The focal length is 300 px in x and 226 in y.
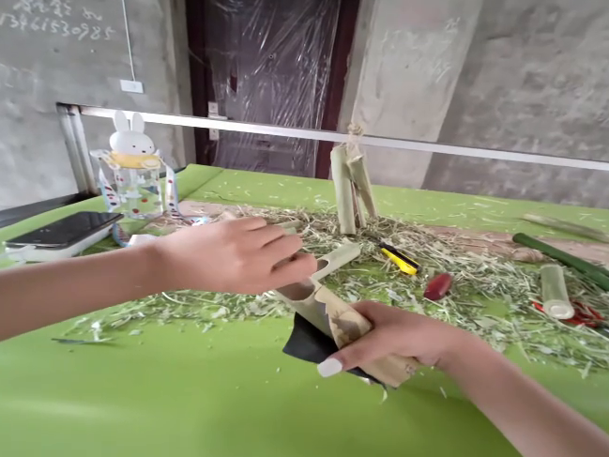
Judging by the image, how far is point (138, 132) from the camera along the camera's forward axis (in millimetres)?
603

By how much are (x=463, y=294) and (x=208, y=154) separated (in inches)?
89.21

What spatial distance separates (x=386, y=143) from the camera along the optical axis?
68.2 centimetres

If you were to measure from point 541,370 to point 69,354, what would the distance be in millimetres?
466

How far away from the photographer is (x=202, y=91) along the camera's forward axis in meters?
2.029

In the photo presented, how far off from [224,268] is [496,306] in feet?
1.340

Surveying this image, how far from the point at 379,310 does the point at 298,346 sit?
7.9cm

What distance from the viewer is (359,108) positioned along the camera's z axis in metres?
1.654

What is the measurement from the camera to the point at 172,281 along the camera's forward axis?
216 millimetres

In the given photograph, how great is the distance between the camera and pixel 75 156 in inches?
31.84

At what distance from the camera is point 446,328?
0.230 m

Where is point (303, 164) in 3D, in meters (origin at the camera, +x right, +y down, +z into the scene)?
(0.000, -0.625, 2.221)

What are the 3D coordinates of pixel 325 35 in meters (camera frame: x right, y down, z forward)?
(0.135, -1.535, 1.792)

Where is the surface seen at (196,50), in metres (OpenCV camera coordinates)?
(-0.631, -1.407, 1.856)

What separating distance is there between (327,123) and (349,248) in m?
1.764

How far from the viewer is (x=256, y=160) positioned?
7.469 ft

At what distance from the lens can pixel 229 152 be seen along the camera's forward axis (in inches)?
88.67
